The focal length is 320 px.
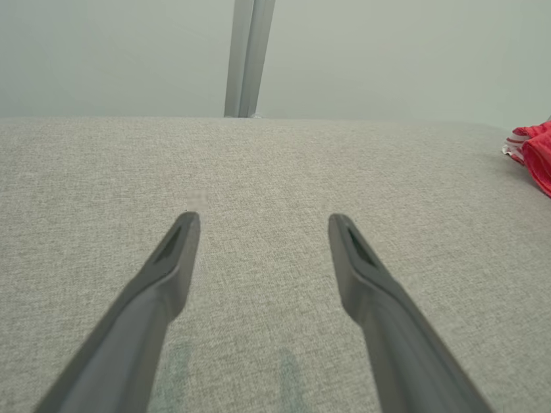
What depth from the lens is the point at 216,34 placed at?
553 millimetres

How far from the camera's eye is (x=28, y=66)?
1.552ft

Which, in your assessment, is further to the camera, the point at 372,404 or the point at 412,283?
the point at 412,283

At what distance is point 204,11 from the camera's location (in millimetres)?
524

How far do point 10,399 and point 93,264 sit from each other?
6.5 cm

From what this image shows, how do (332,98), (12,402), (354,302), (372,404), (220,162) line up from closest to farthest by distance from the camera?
(354,302)
(12,402)
(372,404)
(220,162)
(332,98)

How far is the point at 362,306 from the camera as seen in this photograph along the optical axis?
0.080 m

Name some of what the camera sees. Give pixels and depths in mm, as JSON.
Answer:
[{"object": "grey metal post", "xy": [250, 46], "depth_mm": 595}]

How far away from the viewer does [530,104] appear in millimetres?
970

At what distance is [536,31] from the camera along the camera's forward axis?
0.809 m

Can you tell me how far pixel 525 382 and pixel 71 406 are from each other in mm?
202

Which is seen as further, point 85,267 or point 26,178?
point 26,178

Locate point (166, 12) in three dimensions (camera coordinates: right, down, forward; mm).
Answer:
(-177, -318, 503)

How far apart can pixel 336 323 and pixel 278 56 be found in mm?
584

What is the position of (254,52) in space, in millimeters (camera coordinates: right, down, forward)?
(-40, -293, 605)

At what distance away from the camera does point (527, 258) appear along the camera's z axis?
0.798 ft

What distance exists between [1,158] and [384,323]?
26.7 centimetres

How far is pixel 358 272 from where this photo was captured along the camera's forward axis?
0.082 meters
